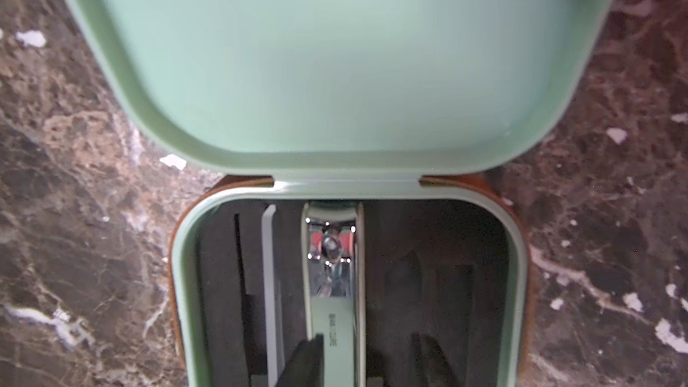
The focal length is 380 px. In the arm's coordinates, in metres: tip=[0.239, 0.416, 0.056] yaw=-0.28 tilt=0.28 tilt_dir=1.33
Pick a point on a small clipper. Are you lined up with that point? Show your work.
Small clipper: pixel (331, 219)
Where the gripper would land: (365, 296)
Gap right in the picture ≈ -0.010 m
Gap up in the picture ≈ 0.025 m
Picture right, in the arm's axes = (cos(yaw), sin(yaw)) = (cos(-0.28), sin(-0.28)) = (0.961, -0.276)
Picture up, in the arm's axes = (-sin(yaw), cos(yaw)) = (0.276, 0.961)
Move = gap right · picture right + gap up · picture up = -0.010 · (0.961, -0.276) + 0.025 · (0.276, 0.961) = (-0.003, 0.027) m
New position = tip + move = (0.239, 0.416) + (-0.003, 0.027) = (0.236, 0.443) m
Distance to move = √((-0.003)² + 0.027²) = 0.027 m
Lined up (within 0.02 m)? 0.027 ≥ 0.02, so no
